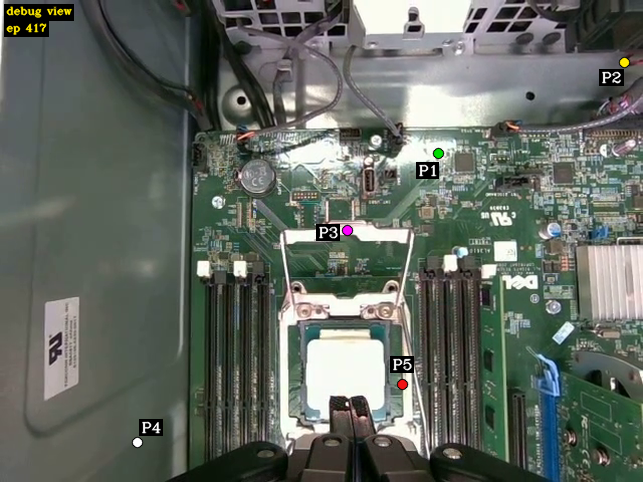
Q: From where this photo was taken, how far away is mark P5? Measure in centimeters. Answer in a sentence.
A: From the lens, mark P5 is about 22.5 cm away.
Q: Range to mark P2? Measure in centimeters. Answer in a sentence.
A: The estimated depth of mark P2 from the camera is 24.7 cm.
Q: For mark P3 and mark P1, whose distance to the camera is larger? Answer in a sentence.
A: Of the two, mark P3 and mark P1, the farther is mark P1.
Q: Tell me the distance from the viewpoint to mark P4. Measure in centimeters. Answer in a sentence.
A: The scene depth at mark P4 is 17.7 cm.
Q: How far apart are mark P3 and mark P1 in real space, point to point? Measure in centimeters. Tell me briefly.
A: Straight-line distance, mark P3 to mark P1: 9.5 cm.
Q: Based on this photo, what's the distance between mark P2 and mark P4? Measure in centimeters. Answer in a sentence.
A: Going straight from mark P2 to mark P4 covers 34.8 cm.
